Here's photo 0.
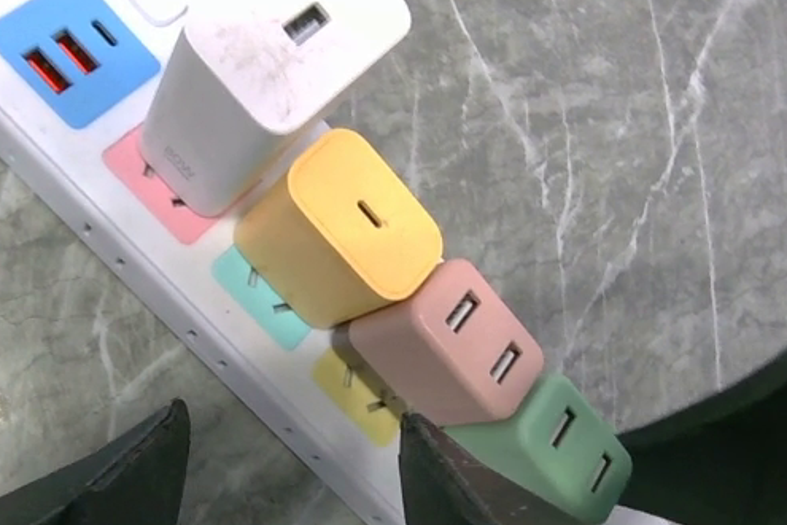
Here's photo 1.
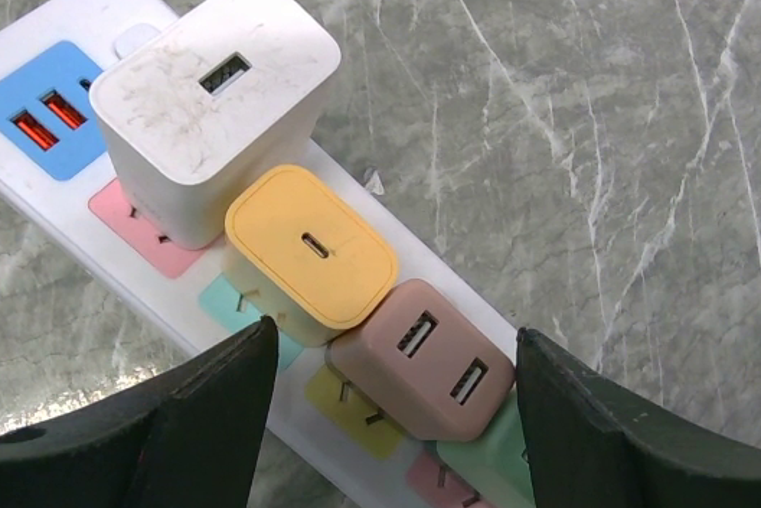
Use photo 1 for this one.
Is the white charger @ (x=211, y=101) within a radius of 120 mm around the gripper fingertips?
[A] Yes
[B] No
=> A
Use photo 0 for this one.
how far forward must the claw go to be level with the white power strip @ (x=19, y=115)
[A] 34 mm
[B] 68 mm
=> B
